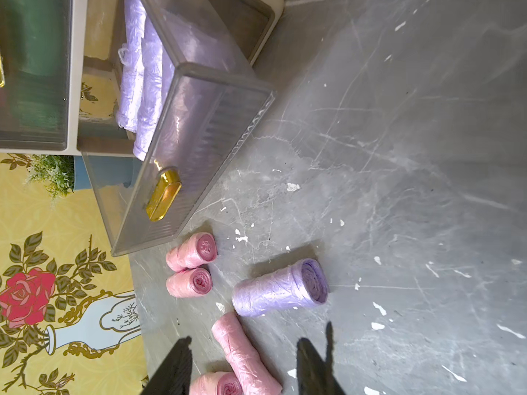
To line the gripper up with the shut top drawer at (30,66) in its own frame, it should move 15.6 cm left and 9.6 cm up.
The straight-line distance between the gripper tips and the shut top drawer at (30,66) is 23.4 cm.
